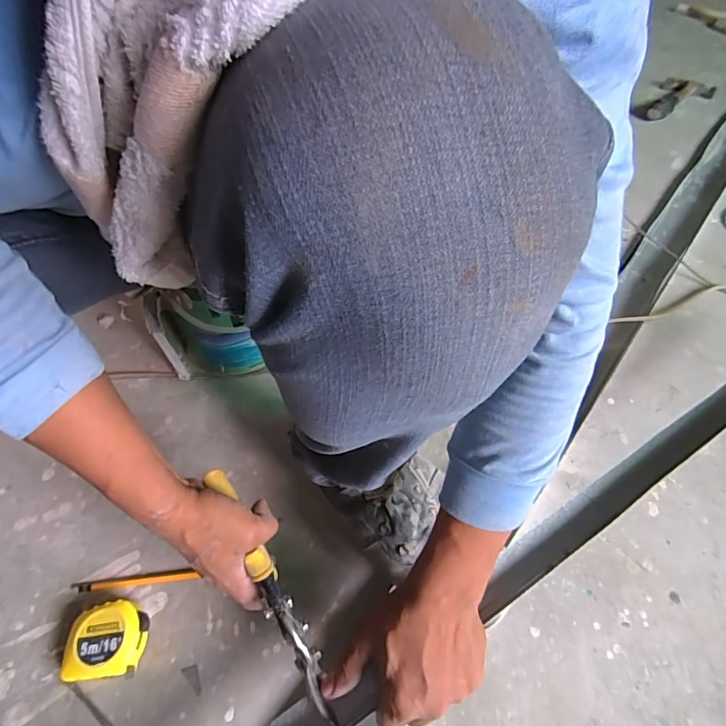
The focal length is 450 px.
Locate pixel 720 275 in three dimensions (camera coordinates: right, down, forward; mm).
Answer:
(668, -165, 819)

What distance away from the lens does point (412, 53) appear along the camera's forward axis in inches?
4.32

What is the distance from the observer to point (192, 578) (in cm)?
51.9

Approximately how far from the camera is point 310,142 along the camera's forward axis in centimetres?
11.4

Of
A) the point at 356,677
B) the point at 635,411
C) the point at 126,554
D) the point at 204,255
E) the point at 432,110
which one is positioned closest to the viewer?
the point at 432,110

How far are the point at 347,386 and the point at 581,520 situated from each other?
0.394 m

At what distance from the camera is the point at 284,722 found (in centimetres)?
38.2

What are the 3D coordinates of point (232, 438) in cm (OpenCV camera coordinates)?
(-17.9, 10.4, 62.4)

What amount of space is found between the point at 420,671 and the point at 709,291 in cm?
80.2

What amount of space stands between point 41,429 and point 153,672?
0.990ft

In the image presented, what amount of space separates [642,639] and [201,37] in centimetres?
62.1

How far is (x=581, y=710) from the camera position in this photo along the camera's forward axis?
1.426ft

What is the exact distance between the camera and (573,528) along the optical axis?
18.04 inches

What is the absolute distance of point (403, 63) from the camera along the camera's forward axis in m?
0.109

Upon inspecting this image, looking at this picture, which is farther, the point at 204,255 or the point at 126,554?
the point at 126,554

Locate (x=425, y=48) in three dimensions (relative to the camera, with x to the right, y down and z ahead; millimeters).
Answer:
(15, -77, 110)

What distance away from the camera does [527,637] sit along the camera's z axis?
0.474m

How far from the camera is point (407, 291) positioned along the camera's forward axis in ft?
0.423

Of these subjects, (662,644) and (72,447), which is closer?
(72,447)

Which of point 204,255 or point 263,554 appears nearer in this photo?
point 204,255

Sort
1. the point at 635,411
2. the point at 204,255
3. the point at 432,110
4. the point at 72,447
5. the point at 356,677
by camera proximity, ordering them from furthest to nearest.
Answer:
1. the point at 635,411
2. the point at 356,677
3. the point at 72,447
4. the point at 204,255
5. the point at 432,110
